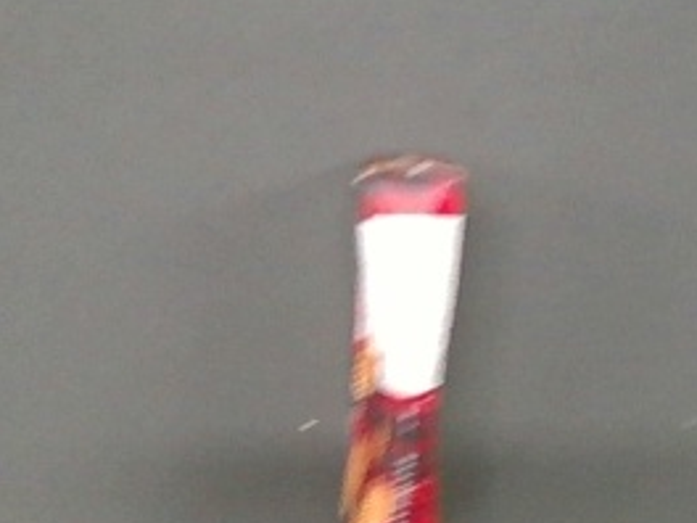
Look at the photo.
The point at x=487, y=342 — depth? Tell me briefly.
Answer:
Estimated at 537mm.
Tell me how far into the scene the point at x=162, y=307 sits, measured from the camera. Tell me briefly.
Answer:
Depth: 543mm.
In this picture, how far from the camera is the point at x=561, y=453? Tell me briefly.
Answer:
Close to 544mm.
